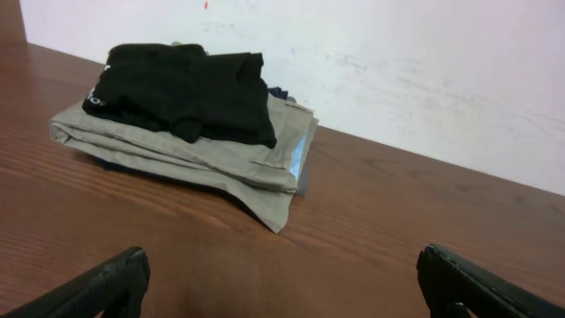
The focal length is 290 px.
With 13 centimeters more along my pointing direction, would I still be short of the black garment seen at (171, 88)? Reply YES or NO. YES.
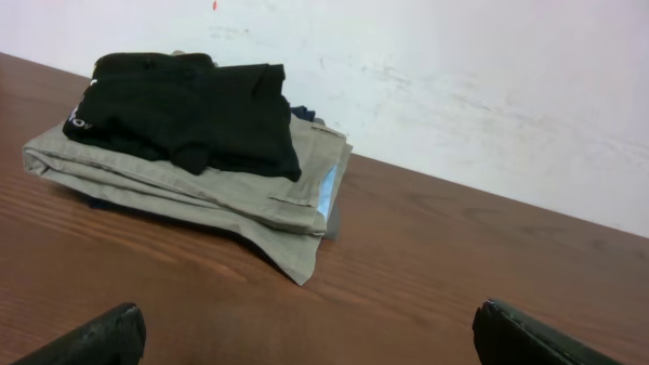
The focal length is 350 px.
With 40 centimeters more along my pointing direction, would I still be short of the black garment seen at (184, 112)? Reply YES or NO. NO.
